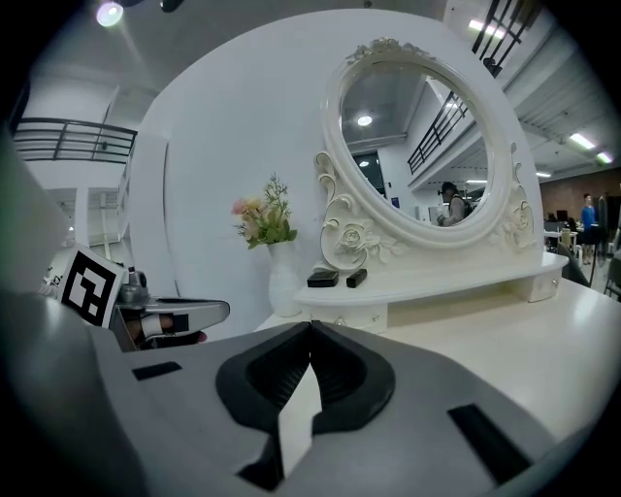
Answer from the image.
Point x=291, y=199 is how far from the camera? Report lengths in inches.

About 16.9 inches from the camera.

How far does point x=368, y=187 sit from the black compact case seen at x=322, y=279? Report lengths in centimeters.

Straight line: 23.0 centimeters.

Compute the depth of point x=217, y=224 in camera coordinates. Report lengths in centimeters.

About 54.6 centimeters from the camera.

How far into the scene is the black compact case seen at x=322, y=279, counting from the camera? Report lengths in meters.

Around 0.314 meters.

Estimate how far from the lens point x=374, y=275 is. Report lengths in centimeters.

It's 33.0 centimeters away.

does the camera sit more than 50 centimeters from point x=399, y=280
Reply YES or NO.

NO

